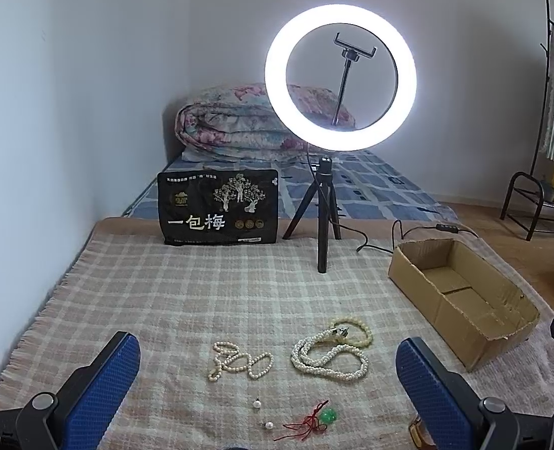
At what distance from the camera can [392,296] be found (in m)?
0.49

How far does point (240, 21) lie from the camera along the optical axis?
139.6 centimetres

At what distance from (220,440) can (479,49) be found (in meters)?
2.31

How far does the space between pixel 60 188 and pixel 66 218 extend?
61mm

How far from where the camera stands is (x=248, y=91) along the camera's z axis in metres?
1.16

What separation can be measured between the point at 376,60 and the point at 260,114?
0.89m

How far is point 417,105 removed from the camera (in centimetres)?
166.5

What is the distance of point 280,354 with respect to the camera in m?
0.37

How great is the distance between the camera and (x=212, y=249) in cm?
59.4

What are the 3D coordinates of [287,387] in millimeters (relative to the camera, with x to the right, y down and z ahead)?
(13, 187, 324)

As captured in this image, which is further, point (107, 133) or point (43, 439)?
point (107, 133)

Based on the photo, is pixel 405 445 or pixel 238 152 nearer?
pixel 405 445

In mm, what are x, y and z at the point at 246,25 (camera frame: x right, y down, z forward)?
(-151, -1067, 1412)

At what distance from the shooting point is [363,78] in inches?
62.67

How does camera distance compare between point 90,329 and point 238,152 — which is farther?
point 238,152

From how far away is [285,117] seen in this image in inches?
19.20

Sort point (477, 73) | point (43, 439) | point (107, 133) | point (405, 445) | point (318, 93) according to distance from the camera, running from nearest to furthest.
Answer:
1. point (43, 439)
2. point (405, 445)
3. point (107, 133)
4. point (318, 93)
5. point (477, 73)

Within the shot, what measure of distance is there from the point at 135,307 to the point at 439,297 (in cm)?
44.8

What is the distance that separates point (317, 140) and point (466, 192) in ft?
6.31

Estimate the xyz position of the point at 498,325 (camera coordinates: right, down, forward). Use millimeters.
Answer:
(371, 157, 400)

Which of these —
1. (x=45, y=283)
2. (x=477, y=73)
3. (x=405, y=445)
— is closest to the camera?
(x=405, y=445)

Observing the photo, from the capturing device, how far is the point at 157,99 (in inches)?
40.13

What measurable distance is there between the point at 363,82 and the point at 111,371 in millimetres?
1834
